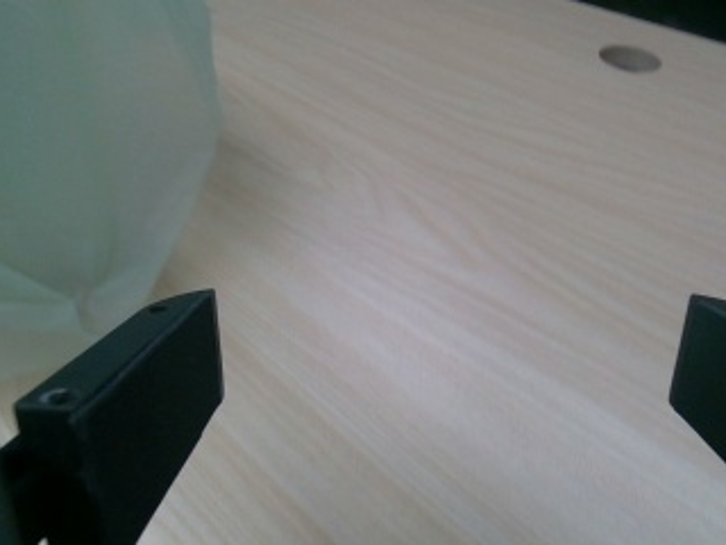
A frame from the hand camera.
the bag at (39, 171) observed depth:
0.166 meters.
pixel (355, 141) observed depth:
0.313 meters.
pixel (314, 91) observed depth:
0.356 meters.
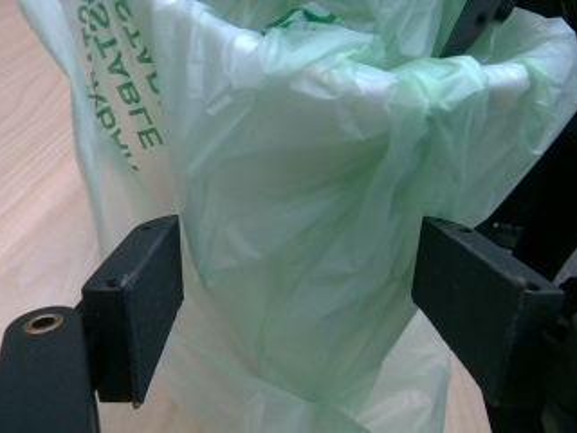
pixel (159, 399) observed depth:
0.174 meters.
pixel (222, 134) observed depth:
0.076 meters.
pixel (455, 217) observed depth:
0.097 meters.
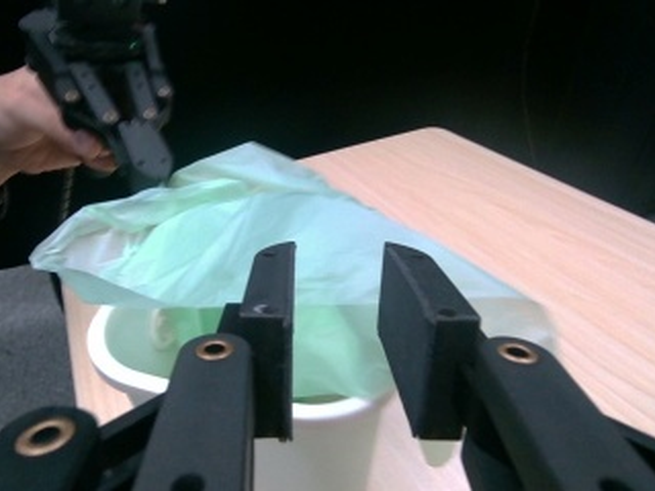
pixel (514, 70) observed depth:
1.560 meters.
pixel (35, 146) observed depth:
0.290 meters.
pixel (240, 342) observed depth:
0.069 meters.
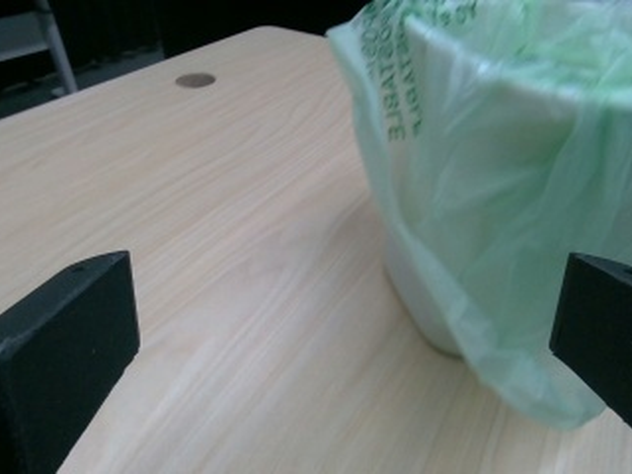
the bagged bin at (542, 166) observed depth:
0.151 meters.
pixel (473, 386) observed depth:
0.233 meters.
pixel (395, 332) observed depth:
0.257 meters.
